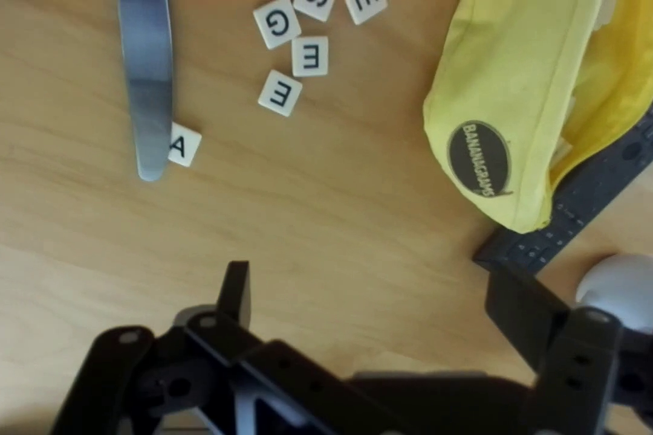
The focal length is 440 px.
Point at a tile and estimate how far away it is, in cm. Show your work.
Pixel: (281, 91)
Edge pixels: (272, 110), (288, 76)
Size in the image = √((288 - 272)² + (110 - 76)²) = 38 px
Physical size ≈ 1.9 cm
Depth = focal length × physical size / size in the image = 440 × 1.9 / 38 = 22.0 cm
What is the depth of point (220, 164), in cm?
24.4
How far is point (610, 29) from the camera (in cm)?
24.5
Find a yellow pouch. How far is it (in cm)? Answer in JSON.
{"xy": [528, 58], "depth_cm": 21.2}
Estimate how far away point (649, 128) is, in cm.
27.2
